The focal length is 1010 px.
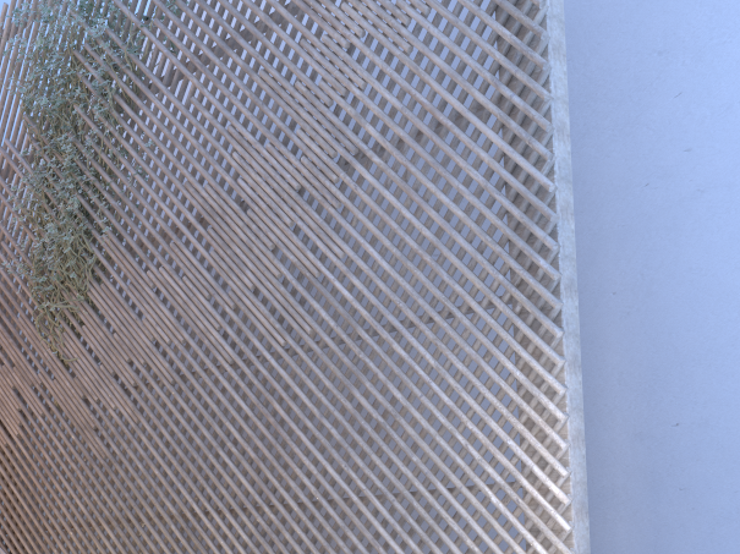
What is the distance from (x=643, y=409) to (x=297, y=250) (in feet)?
6.12

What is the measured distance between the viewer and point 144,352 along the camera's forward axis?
6.13 m

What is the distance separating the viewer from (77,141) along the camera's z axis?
6.70 m

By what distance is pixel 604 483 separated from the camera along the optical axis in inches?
202

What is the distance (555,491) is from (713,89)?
1999 millimetres

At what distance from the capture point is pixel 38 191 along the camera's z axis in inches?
272

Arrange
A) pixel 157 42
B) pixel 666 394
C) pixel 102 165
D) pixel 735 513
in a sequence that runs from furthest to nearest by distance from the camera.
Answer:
pixel 102 165 > pixel 157 42 > pixel 666 394 > pixel 735 513

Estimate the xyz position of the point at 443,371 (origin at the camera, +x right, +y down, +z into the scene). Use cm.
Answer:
(32, 40, 460)

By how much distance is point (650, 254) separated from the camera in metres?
5.14

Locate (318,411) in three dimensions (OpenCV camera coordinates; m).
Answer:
(-0.26, 0.64, 5.11)

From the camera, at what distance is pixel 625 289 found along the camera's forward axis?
5222 millimetres

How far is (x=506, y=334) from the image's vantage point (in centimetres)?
439

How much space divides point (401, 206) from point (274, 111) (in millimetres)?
1056

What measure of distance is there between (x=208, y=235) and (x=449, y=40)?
171 cm

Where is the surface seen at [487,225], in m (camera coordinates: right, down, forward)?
(0.65, -0.25, 5.98)

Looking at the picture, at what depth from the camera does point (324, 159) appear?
17.2 feet

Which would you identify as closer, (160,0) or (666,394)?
(666,394)

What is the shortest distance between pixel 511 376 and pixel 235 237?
1.87 m

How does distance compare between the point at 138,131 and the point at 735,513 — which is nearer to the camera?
the point at 735,513

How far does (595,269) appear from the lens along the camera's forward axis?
5378 mm

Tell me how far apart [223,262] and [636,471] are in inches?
95.0

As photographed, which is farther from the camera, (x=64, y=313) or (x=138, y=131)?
(x=64, y=313)

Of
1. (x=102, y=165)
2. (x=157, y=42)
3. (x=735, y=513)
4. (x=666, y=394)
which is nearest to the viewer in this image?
(x=735, y=513)
